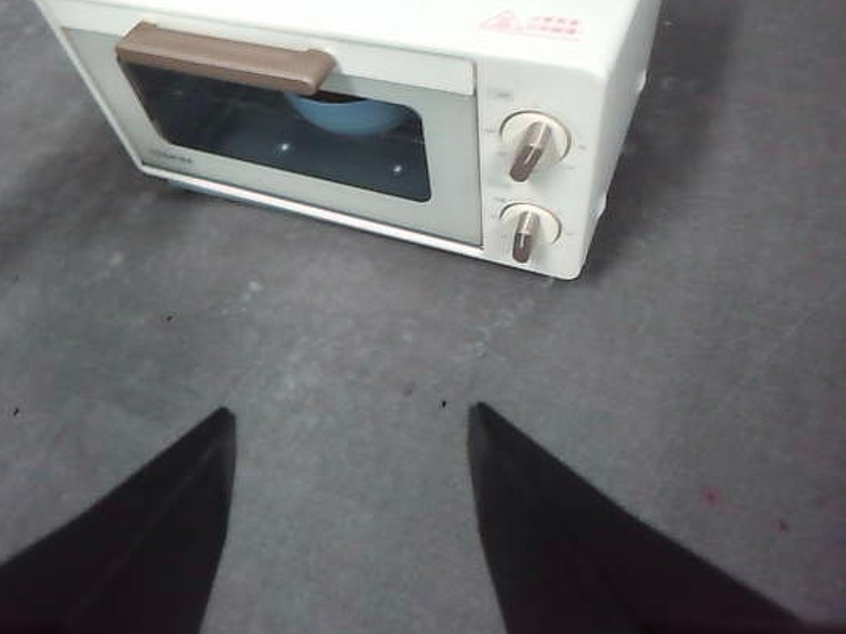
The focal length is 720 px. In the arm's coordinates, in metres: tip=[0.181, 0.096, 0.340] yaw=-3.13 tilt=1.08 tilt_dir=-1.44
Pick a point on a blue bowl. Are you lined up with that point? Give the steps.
Blue bowl: at (358, 115)
Going straight down, the gripper lands: below the image
Gap right in the image ≈ -0.032 m
Gap up in the image ≈ 0.290 m
Image right, in the arm's axes = (cos(yaw), sin(yaw)) = (cos(-3.13), sin(-3.13)) = (-1.000, -0.012)
Image up, in the arm's axes = (-sin(yaw), cos(yaw)) = (0.012, -1.000)
Move = gap right * image right + gap up * image up = -0.032 * (-1.000, -0.012) + 0.290 * (0.012, -1.000) = (0.035, -0.290) m
Goal = tip + move = (0.181, 0.096) + (0.035, -0.290) = (0.216, -0.194) m
Distance to move = sqrt(0.035^2 + (-0.290)^2) = 0.292 m
Lined up (within 0.02 m)? 0.292 >= 0.02, so no
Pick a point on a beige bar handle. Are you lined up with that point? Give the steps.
Beige bar handle: at (152, 47)
Going straight down, the gripper lands: below the image
Gap right in the image ≈ -0.140 m
Gap up in the image ≈ 0.305 m
Image right, in the arm's axes = (cos(yaw), sin(yaw)) = (cos(-3.13), sin(-3.13)) = (-1.000, -0.012)
Image up, in the arm's axes = (-sin(yaw), cos(yaw)) = (0.012, -1.000)
Move = gap right * image right + gap up * image up = -0.140 * (-1.000, -0.012) + 0.305 * (0.012, -1.000) = (0.144, -0.303) m
Goal = tip + move = (0.181, 0.096) + (0.144, -0.303) = (0.325, -0.207) m
Distance to move = sqrt(0.144^2 + (-0.303)^2) = 0.335 m
Lined up (within 0.02 m)? 0.335 >= 0.02, so no
